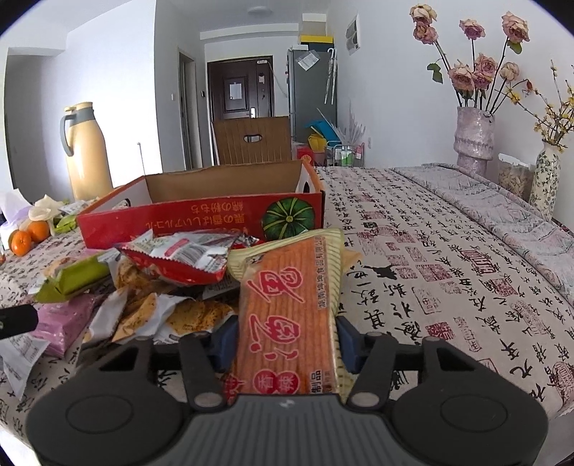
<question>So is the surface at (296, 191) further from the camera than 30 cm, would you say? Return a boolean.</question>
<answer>true</answer>
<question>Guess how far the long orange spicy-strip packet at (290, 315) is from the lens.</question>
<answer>13.1 cm</answer>
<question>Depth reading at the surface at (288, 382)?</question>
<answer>10.8 cm</answer>
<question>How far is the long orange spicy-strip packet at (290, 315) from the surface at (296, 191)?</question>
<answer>39.8 cm</answer>
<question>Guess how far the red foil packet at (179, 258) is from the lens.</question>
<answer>17.0 cm</answer>
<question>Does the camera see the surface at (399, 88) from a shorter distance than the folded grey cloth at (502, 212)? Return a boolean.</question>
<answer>false</answer>
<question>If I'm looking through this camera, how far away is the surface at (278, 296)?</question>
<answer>14.0 cm</answer>
